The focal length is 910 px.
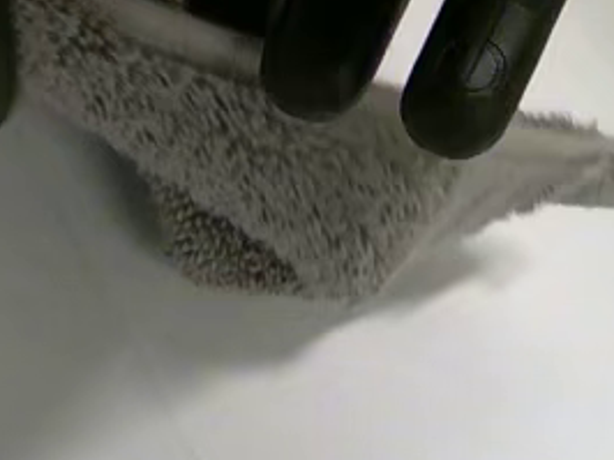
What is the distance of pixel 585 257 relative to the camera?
34.9cm

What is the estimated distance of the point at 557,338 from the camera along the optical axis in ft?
0.988

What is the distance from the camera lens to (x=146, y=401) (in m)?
0.178

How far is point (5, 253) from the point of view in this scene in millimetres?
175

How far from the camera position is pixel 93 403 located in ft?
0.560

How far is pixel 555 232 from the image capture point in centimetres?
34.4

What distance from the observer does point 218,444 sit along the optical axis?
0.183m

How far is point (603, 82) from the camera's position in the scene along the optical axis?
1.552 feet

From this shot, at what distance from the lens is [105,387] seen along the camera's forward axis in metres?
0.174

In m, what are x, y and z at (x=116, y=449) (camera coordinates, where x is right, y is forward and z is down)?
(-0.035, 0.169, 0.040)
